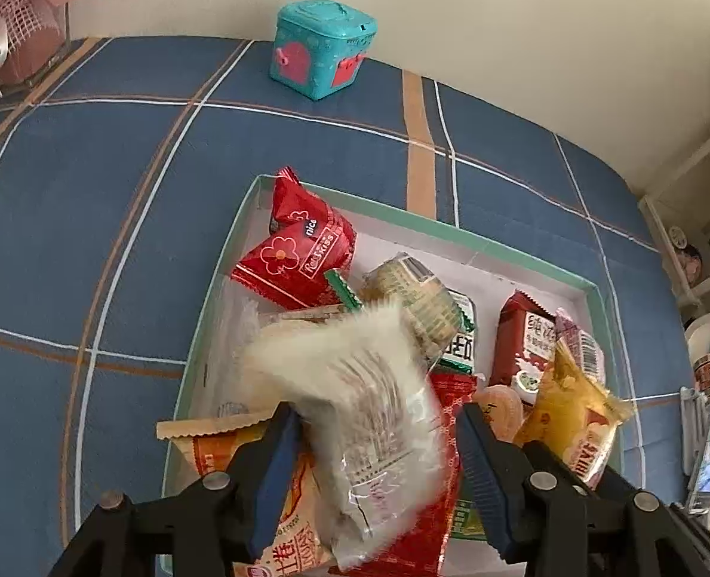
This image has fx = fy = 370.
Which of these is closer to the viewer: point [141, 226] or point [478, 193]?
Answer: point [141, 226]
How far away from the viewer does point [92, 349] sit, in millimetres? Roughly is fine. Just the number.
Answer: 170
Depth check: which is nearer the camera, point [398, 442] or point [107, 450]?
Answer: point [398, 442]
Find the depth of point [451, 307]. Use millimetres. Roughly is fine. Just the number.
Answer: 186
